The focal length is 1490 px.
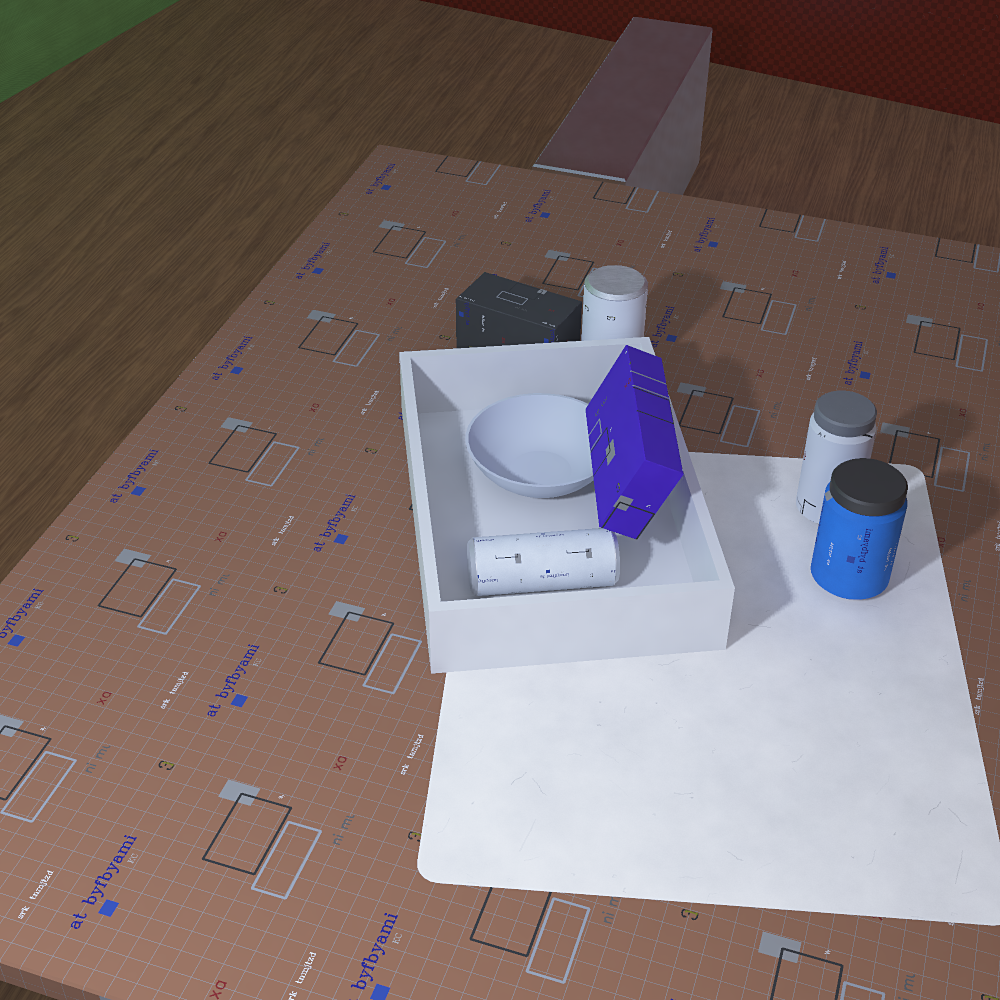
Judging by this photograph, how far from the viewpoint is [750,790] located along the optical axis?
119.6cm

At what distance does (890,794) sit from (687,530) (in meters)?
0.314

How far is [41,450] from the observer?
2.565 metres

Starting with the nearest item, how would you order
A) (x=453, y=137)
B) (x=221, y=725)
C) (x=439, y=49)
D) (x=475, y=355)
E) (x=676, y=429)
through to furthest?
(x=221, y=725) → (x=676, y=429) → (x=475, y=355) → (x=453, y=137) → (x=439, y=49)

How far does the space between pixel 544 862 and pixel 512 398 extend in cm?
53.5

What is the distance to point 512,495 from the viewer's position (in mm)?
1469

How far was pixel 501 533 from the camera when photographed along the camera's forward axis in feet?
4.678

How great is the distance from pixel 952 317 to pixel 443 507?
0.672m

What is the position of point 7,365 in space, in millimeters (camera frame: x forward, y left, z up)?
(2756, 909, 248)

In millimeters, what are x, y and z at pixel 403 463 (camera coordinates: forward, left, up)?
(1511, 98, 37)

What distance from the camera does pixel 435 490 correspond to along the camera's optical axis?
1474 millimetres

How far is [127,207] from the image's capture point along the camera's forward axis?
3203mm

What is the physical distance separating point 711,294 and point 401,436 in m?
0.445

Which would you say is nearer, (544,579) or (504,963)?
(504,963)

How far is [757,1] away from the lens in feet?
11.920

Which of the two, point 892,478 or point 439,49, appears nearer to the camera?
point 892,478

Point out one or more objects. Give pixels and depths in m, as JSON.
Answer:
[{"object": "jar", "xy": [833, 444], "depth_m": 1.373}]

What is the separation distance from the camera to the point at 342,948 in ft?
3.556
